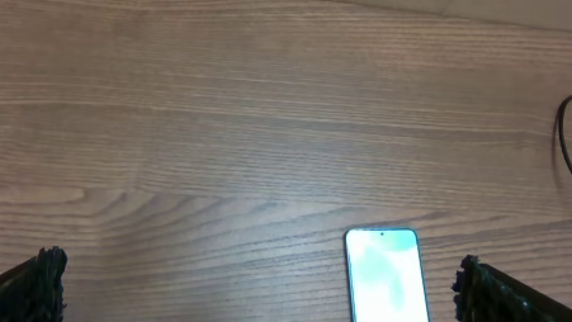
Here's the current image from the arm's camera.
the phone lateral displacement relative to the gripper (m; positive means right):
0.116
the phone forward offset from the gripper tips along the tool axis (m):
0.231
